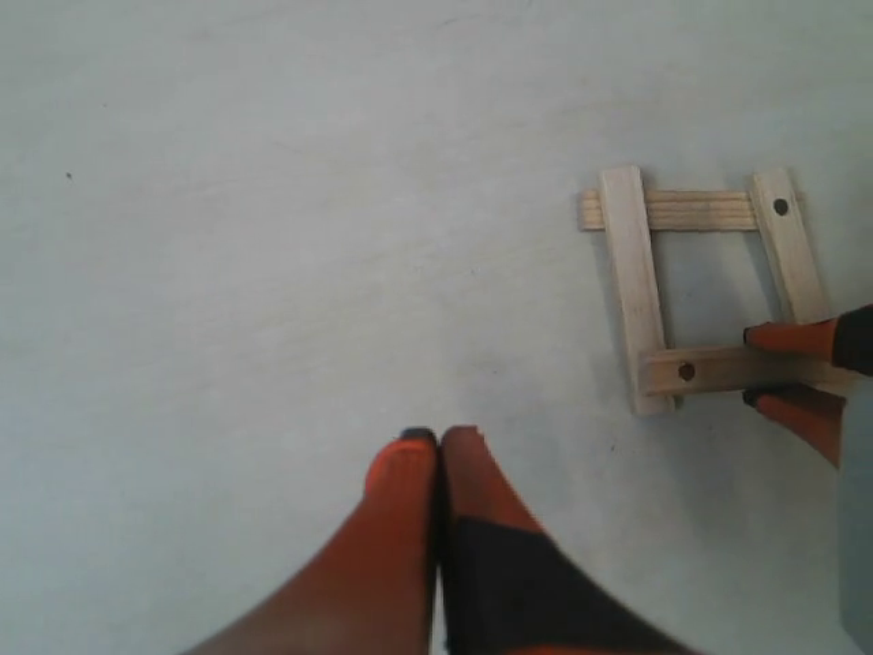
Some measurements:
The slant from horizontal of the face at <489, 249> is 0°.
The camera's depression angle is 78°.
